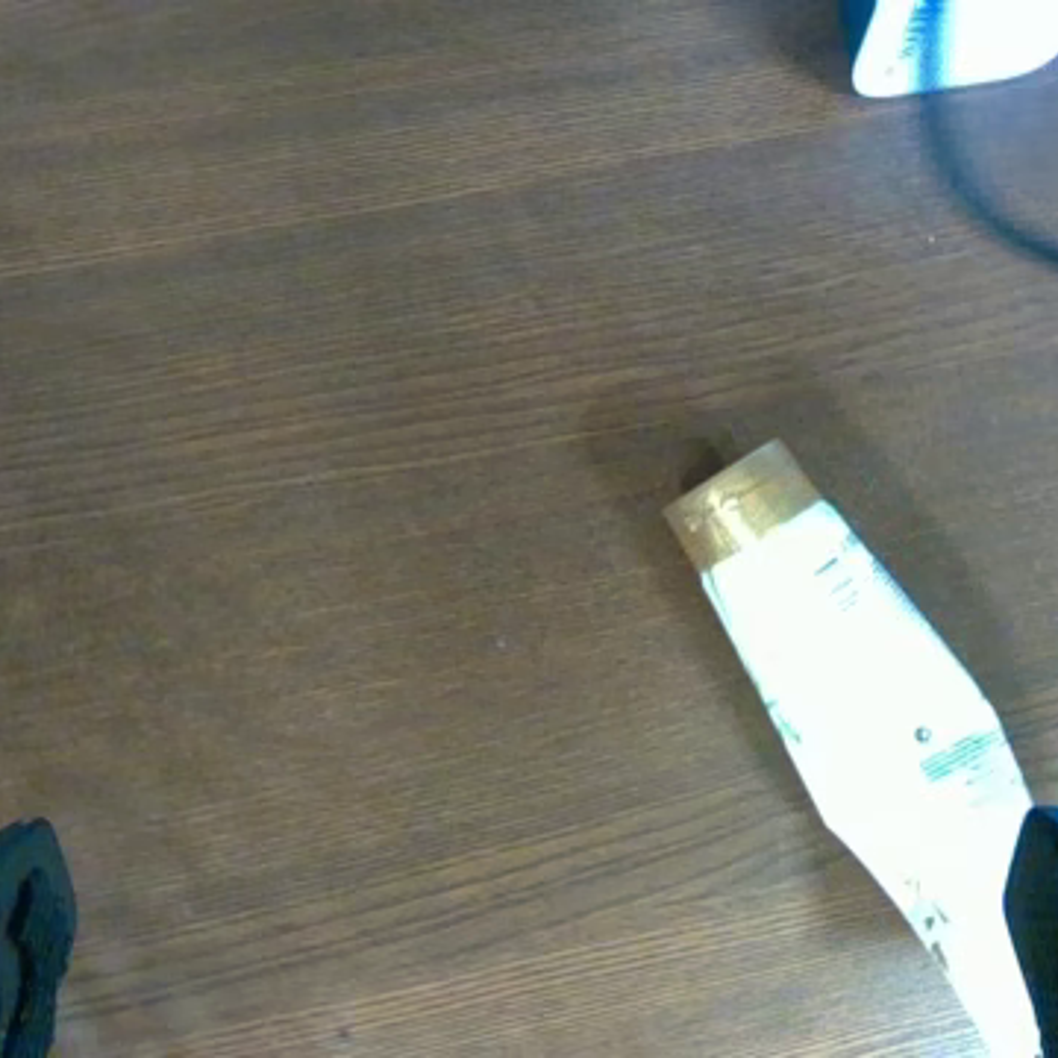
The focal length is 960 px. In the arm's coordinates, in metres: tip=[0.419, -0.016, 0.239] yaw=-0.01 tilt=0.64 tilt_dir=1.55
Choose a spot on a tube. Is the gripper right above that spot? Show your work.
Tube: at (880, 709)
Where the gripper would land: (534, 757)
Gap right in the image ≈ 0.111 m
Gap up in the image ≈ 0.018 m
Image right, in the arm's axes = (cos(yaw), sin(yaw)) = (cos(-0.01), sin(-0.01)) = (1.000, -0.010)
Image up, in the arm's axes = (-sin(yaw), cos(yaw)) = (0.010, 1.000)
Move = gap right * image right + gap up * image up = 0.111 * (1.000, -0.010) + 0.018 * (0.010, 1.000) = (0.111, 0.017) m
Target = tip + move = (0.419, -0.016) + (0.111, 0.017) = (0.530, 0.001) m
Length of the move = sqrt(0.111^2 + 0.017^2) = 0.112 m
Lined up (within 0.02 m)? 0.112 >= 0.02, so no
